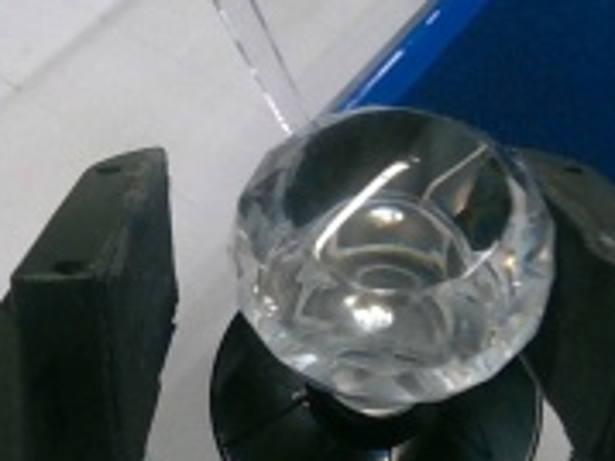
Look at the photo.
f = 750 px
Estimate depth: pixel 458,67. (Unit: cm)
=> 16.3 centimeters
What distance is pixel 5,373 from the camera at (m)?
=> 0.069 meters
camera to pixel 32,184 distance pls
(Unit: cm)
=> 17.2 centimeters
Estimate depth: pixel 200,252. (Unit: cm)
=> 16.0 centimeters
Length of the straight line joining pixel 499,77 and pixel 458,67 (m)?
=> 0.009 meters
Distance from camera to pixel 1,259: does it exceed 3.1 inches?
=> Yes
